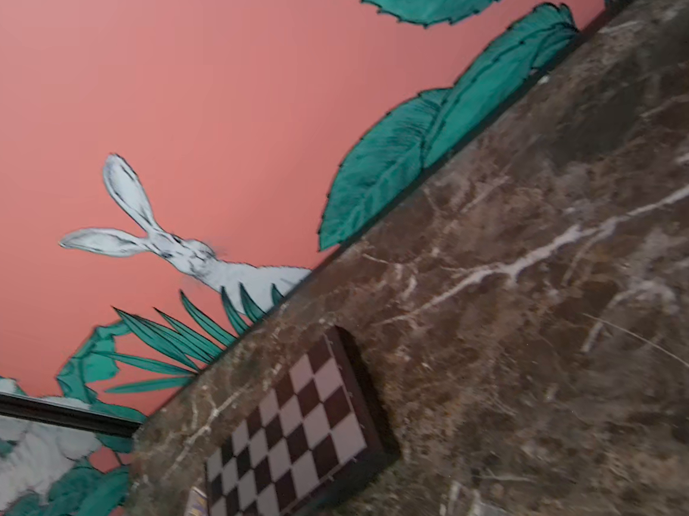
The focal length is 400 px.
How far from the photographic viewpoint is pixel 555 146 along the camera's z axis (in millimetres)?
373

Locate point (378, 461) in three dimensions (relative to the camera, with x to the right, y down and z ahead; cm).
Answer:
(2.8, 16.4, 34.0)

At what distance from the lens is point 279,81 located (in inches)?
16.17

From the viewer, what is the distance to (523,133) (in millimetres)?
400

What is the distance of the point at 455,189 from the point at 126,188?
14.55 inches

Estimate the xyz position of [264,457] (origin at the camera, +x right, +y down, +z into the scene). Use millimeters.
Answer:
(-92, 212, 431)

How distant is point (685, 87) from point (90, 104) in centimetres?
49.0

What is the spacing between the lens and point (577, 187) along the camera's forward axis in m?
0.344

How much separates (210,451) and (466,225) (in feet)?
1.522

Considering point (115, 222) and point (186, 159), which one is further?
point (115, 222)

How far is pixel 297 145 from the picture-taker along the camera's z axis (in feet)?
1.509

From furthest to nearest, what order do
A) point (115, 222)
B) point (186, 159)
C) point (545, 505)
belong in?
1. point (115, 222)
2. point (186, 159)
3. point (545, 505)

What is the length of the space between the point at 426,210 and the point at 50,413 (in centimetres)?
82.3

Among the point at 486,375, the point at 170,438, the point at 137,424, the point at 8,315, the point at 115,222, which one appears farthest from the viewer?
the point at 137,424

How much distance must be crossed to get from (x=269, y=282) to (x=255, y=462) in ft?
0.816

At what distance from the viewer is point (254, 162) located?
1.520 ft

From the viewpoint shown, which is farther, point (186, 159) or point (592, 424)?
point (186, 159)

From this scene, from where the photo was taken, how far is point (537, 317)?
322 mm

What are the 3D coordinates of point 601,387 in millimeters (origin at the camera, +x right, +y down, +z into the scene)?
(161, 79, 277)

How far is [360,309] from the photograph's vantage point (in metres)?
0.457

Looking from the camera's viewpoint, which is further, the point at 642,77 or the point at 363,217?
the point at 363,217

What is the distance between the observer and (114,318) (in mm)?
600

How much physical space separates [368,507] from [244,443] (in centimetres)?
18.4
